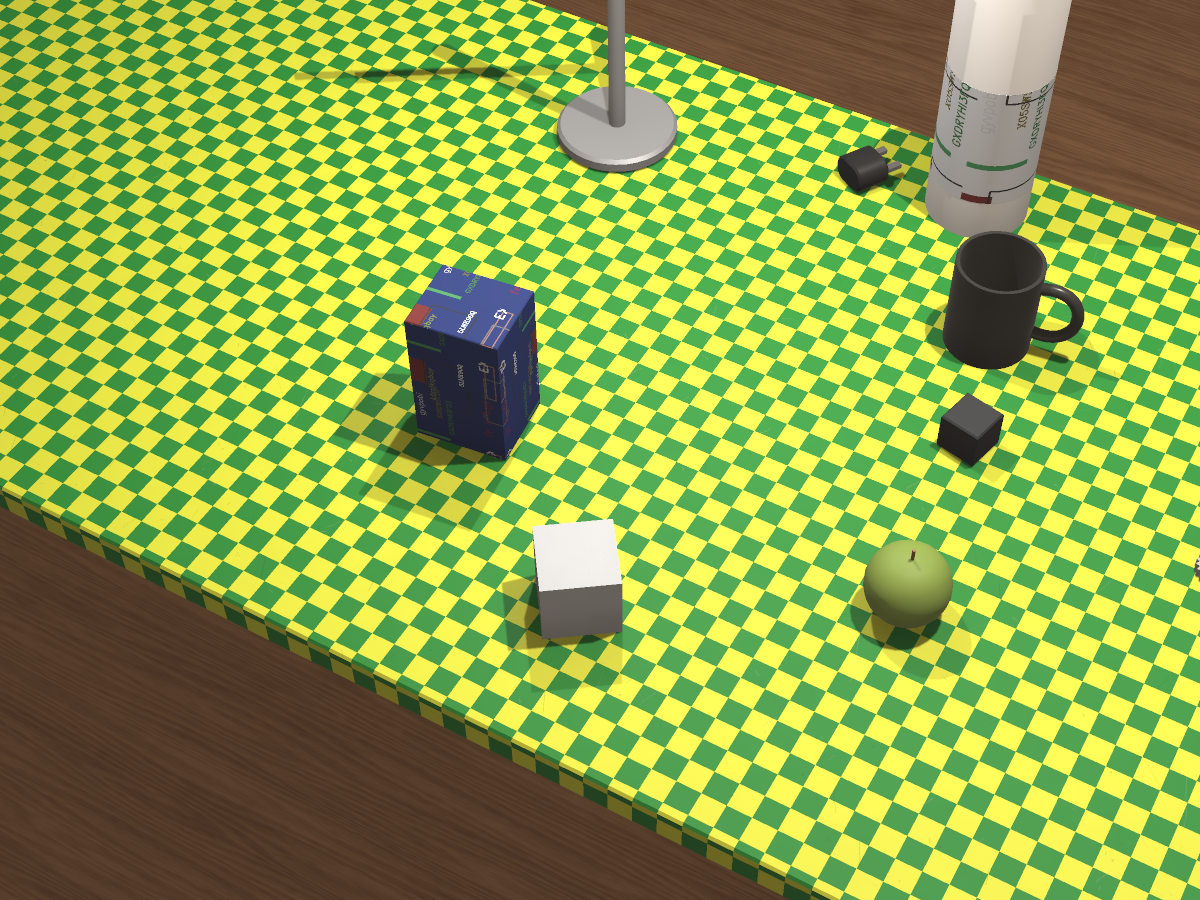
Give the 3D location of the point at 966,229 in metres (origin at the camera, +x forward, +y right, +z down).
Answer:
(1.637, 0.311, -0.187)

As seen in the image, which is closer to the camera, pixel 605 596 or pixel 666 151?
pixel 605 596

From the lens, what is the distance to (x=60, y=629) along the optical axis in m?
2.267

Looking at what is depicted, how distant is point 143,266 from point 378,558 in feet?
1.255

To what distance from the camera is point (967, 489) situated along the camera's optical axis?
1.464 metres

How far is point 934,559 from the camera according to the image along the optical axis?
53.29 inches

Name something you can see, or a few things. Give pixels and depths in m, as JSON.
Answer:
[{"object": "mug", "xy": [1001, 316], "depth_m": 1.498}, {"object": "box", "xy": [473, 361], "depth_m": 1.414}]

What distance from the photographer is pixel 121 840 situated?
2085 millimetres

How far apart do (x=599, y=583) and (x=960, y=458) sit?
32.3cm

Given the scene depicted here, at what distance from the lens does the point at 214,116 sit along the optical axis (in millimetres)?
1758

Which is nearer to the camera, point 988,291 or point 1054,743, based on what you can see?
point 1054,743

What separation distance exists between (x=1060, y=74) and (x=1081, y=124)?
0.381 ft

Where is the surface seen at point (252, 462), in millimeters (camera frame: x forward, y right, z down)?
(1491, -268, 10)

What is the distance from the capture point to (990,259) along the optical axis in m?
1.544

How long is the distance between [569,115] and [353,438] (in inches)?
15.89

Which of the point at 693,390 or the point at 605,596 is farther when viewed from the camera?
the point at 693,390

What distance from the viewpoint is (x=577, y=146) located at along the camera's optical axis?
170.4 centimetres

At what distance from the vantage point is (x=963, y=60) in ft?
4.994
